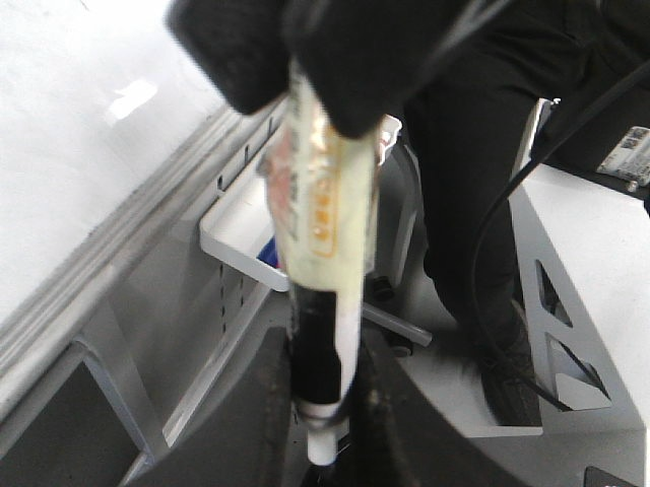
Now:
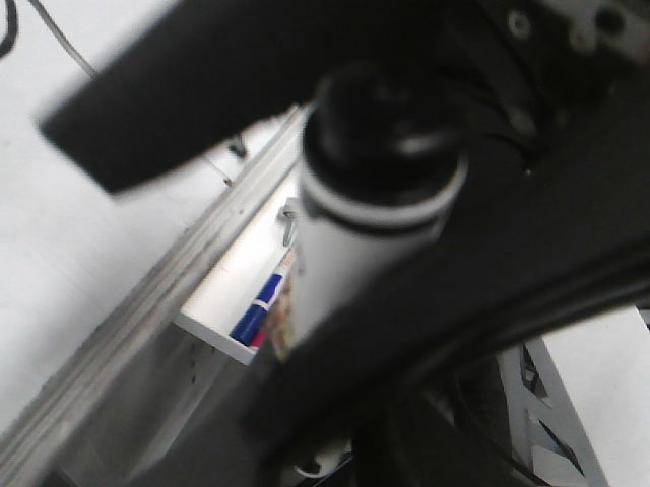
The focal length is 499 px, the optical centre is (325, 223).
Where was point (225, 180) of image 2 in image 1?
hidden
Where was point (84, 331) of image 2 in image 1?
[122, 190]
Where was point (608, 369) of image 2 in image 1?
[627, 285]
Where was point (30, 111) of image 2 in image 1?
out of view
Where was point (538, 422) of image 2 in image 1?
[561, 347]
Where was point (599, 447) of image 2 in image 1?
[621, 362]
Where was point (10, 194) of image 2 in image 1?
[52, 58]
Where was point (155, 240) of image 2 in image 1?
[181, 122]
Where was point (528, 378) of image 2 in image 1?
[548, 304]
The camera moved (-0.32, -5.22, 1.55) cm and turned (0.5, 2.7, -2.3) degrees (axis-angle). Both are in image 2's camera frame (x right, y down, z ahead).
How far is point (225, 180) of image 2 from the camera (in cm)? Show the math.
Match in image 1: hidden, so can't triangulate
Estimated depth: about 23.4 cm
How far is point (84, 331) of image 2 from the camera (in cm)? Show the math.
Match in image 1: (122, 190)
Lens distortion: small
Without the rotation = (122, 190) rotated by (-0.5, -2.7, 2.3) degrees = (96, 185)
Disparity in y = 185 - 331 = -146 px
Pixels from centre = 185 - 223 = -38 px
Depth = (focal length * move down - pixels from centre * move ahead) / disparity = (499 * (-5.22) - (-38) * 1.55) / (-146) = (-2604.78 - (-58.9)) / (-146) = -2545.88 / (-146) = 17.4 cm
